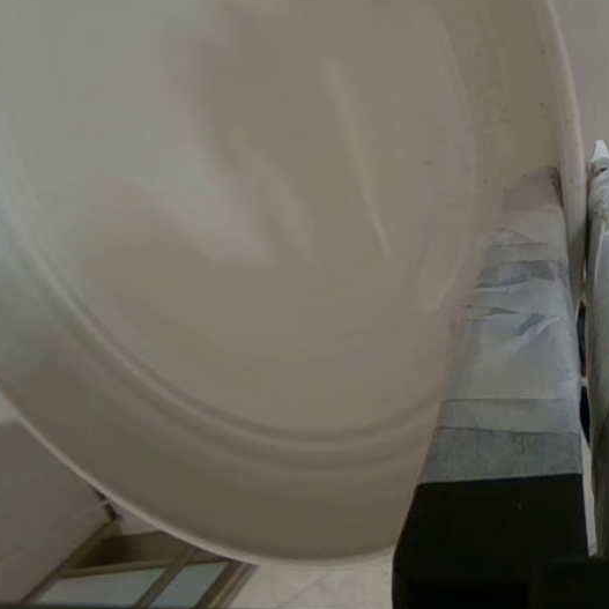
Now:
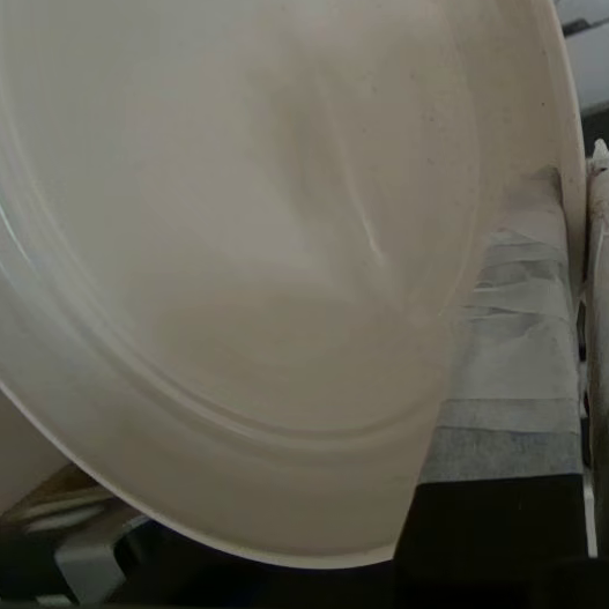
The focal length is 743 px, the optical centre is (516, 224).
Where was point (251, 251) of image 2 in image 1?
out of view
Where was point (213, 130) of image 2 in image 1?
out of view
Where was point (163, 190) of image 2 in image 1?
out of view
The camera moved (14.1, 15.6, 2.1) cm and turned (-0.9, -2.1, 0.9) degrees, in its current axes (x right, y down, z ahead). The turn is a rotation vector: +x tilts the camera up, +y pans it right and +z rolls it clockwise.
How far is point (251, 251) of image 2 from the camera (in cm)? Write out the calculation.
Match in image 1: out of view, so can't triangulate
Estimated depth: about 21.0 cm
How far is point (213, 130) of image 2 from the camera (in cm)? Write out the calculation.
Match in image 1: out of view, so can't triangulate
Estimated depth: about 20.3 cm
